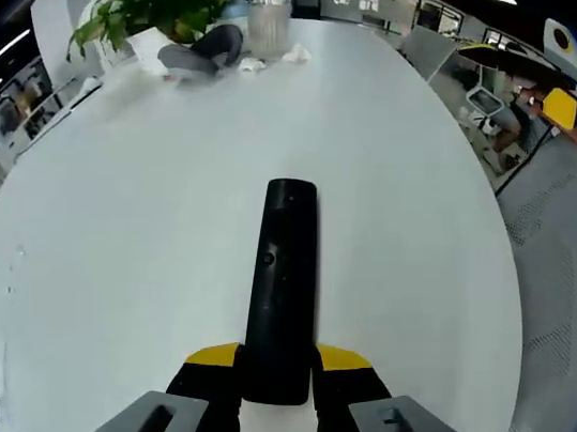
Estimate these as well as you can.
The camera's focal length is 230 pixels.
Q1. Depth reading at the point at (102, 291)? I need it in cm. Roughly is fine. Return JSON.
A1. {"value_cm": 13}

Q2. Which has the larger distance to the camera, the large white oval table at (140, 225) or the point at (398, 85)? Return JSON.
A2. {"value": "point at (398, 85)"}

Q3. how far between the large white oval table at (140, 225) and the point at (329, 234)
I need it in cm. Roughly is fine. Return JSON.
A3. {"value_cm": 16}

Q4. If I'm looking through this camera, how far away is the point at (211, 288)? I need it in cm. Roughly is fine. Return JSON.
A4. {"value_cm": 14}

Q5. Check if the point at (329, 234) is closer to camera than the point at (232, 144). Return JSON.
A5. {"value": true}

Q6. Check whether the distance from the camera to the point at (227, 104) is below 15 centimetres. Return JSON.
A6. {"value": false}

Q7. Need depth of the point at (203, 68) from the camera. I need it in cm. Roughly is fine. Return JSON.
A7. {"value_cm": 29}

